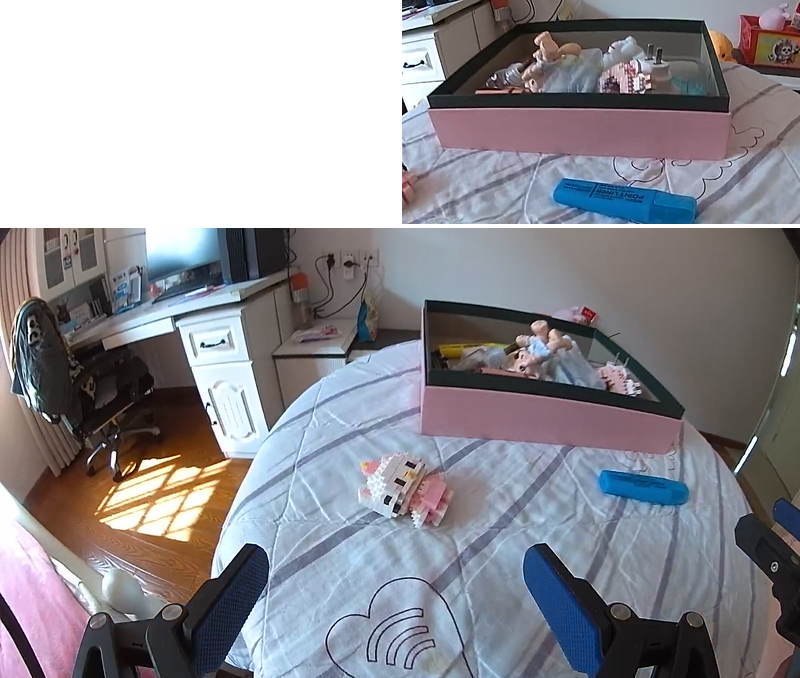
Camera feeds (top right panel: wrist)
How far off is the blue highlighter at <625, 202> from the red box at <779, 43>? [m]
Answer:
1.19 m.
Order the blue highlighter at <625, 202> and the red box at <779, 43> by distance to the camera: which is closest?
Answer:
The blue highlighter.
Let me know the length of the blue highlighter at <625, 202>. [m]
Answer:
0.10 m.
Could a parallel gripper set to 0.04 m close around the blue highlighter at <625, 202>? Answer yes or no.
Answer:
Yes.
